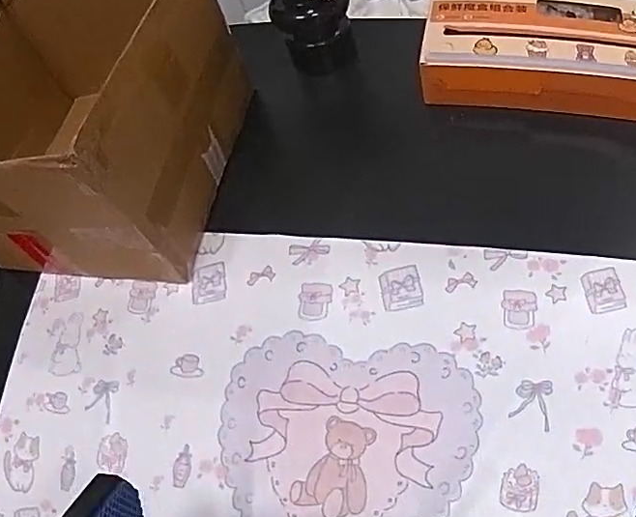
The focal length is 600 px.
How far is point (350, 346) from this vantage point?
42.6 cm

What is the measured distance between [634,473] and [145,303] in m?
0.401

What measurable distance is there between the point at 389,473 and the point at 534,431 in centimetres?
10.1

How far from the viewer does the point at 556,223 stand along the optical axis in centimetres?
42.8

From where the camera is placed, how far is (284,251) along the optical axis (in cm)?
48.0

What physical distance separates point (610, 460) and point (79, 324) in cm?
44.0

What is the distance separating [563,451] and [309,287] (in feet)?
0.731

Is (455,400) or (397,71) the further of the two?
(397,71)

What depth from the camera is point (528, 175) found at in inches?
17.87

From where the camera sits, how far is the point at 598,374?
0.372 m

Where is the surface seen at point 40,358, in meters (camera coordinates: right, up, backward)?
(-0.252, -0.083, -0.491)

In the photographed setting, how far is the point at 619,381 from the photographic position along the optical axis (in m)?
0.367

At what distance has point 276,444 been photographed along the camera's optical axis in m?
0.406

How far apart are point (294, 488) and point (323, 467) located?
0.025m

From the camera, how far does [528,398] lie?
376mm

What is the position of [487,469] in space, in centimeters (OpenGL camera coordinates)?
(10.9, -13.7, -36.0)

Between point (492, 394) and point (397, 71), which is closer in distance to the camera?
point (492, 394)

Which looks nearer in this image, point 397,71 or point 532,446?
point 532,446

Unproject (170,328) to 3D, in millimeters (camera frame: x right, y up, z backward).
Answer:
(-121, -55, -474)

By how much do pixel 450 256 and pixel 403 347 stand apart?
0.262 ft

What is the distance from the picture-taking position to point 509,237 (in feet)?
1.431
